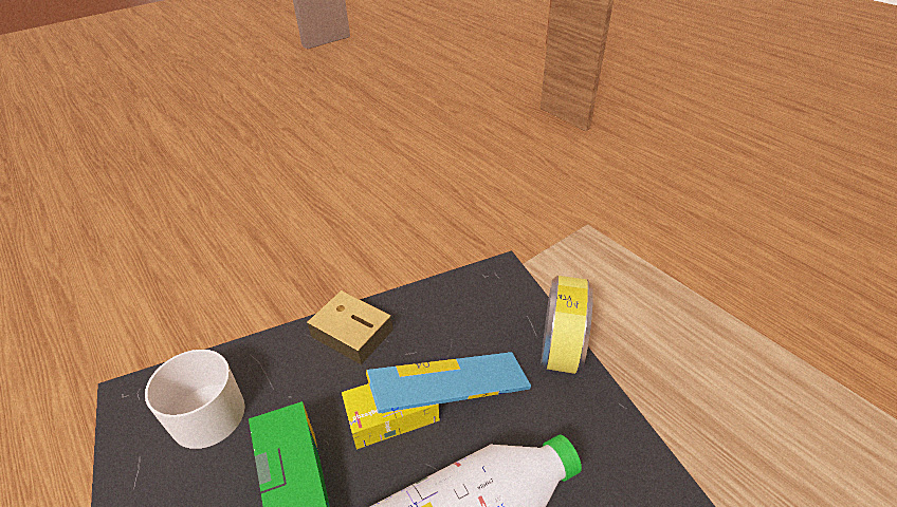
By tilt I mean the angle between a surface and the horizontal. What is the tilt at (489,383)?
around 17 deg

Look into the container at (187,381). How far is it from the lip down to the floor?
around 5 centimetres

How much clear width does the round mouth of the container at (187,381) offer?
around 6 centimetres

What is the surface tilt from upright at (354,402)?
around 90 deg

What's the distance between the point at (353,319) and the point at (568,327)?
around 21 centimetres

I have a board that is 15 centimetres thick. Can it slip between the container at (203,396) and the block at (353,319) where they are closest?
nope

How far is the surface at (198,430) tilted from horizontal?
around 89 deg

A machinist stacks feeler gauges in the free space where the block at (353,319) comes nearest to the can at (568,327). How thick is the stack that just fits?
around 15 centimetres

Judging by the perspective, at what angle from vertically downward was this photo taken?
around 47 deg

